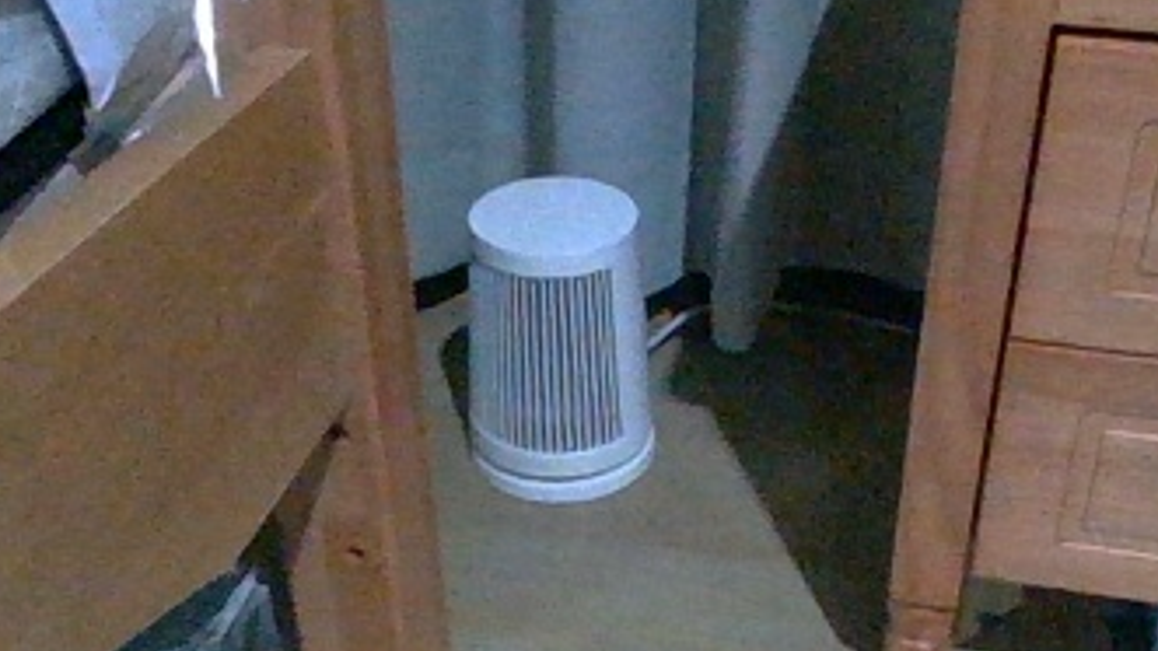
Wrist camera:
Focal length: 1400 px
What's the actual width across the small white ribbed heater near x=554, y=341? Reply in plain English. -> The small white ribbed heater near x=554, y=341: about 11.5 cm.
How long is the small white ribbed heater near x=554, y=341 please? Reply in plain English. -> I'd say 21.8 cm.
